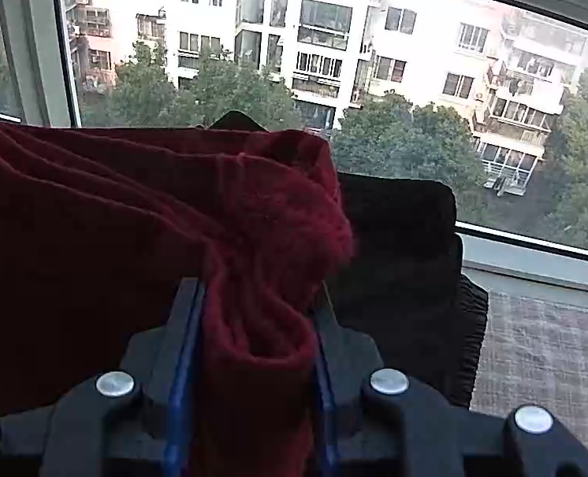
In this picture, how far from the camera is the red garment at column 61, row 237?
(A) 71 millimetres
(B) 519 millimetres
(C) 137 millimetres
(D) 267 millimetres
(C)

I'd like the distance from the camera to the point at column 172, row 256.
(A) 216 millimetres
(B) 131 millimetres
(B)

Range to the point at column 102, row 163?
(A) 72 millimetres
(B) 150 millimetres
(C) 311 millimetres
(B)

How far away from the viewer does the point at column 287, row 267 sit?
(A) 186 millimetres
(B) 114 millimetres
(B)

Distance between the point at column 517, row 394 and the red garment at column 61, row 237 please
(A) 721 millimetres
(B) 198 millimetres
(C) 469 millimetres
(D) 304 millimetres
(C)

